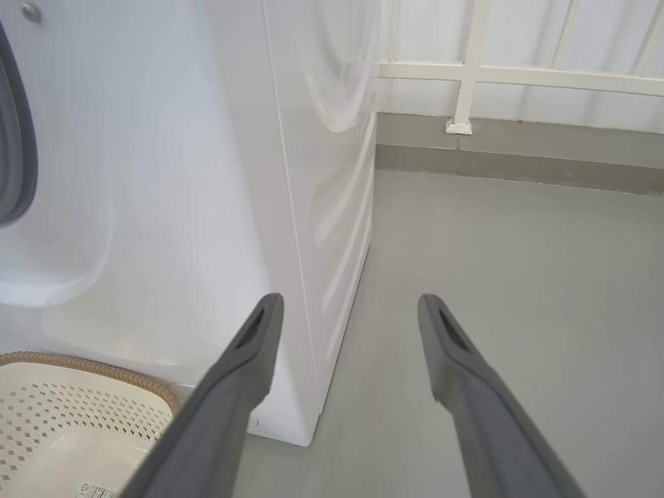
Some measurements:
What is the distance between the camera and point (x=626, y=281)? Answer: 25.0 inches.
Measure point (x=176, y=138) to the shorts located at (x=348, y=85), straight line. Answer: I can't see the shorts here.
